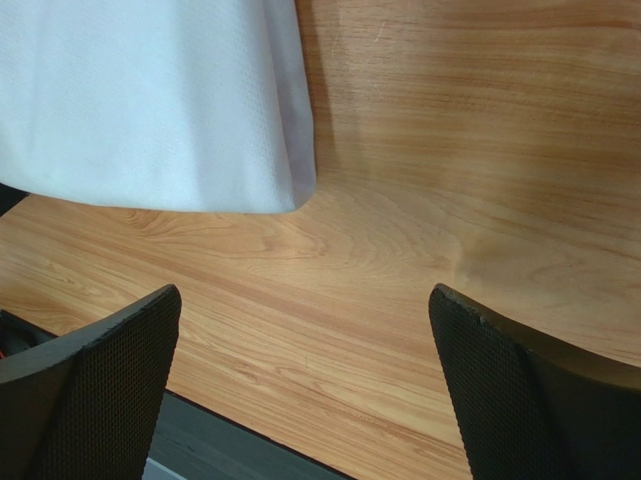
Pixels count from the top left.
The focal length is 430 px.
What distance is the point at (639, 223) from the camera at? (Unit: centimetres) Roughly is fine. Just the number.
12
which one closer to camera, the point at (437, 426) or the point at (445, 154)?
point at (445, 154)
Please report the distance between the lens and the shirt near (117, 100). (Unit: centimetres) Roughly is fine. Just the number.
16
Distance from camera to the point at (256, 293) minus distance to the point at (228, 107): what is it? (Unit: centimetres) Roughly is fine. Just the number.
8
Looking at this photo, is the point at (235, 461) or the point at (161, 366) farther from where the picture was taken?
point at (235, 461)
